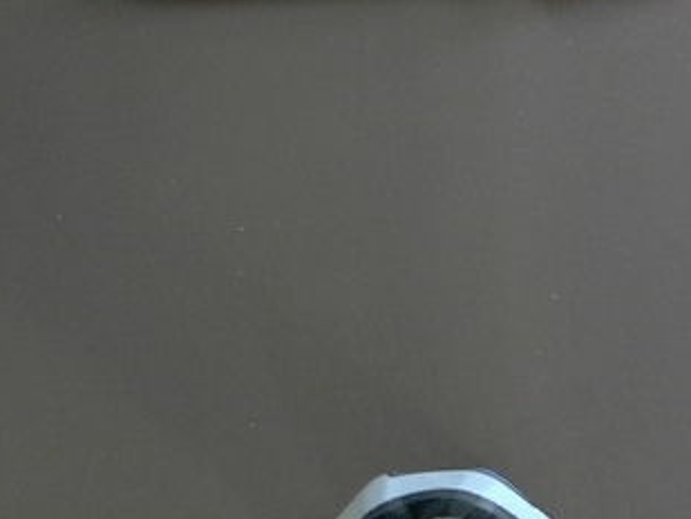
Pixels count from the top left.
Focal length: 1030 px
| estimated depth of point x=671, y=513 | 36.6 centimetres. |
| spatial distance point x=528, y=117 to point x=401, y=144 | 5.2 centimetres. |
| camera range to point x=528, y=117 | 41.1 centimetres. |
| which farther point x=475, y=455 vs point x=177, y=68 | Point x=177, y=68. |
